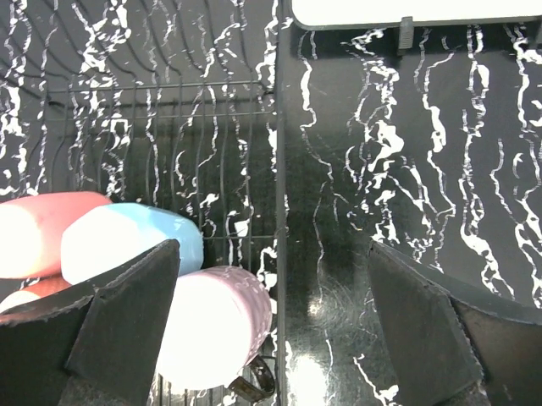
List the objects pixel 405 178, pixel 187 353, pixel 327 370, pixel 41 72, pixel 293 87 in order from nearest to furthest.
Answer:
1. pixel 187 353
2. pixel 327 370
3. pixel 405 178
4. pixel 293 87
5. pixel 41 72

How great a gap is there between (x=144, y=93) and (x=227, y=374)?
0.321 m

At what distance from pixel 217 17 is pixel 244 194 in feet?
0.727

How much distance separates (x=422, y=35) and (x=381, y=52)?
0.169 feet

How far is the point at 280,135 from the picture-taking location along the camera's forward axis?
36.9cm

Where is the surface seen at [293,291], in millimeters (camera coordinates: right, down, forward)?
(20, 88, 345)

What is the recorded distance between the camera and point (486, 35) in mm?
372

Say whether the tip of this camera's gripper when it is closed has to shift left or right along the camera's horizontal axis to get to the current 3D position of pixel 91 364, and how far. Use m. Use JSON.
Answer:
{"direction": "left", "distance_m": 0.043}

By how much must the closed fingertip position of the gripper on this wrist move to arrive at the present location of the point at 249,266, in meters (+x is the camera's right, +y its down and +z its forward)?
(-0.025, 0.044, 0.201)

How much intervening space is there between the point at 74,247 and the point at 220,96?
231 mm

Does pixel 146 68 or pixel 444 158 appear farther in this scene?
pixel 146 68

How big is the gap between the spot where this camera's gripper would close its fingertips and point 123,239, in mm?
130

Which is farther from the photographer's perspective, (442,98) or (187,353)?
(442,98)

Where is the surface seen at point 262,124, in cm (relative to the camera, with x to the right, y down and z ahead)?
(-1.3, -9.2, 37.4)

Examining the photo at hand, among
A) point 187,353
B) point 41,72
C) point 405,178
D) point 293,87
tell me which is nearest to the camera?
point 187,353

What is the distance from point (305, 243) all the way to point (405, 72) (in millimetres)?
223

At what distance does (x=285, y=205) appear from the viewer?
359mm

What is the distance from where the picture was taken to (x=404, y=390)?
0.356 ft

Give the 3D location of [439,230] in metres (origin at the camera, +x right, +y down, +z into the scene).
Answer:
(0.172, 0.025, 0.344)

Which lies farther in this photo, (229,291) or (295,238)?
(295,238)

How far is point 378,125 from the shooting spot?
36.5 centimetres

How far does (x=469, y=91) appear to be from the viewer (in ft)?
1.193

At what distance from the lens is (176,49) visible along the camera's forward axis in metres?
0.396

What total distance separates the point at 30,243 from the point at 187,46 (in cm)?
27.8

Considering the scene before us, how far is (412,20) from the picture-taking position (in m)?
0.343

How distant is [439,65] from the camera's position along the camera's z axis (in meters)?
0.370

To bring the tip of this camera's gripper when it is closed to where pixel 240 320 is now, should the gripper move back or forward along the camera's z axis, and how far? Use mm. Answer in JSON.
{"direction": "forward", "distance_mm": 87}
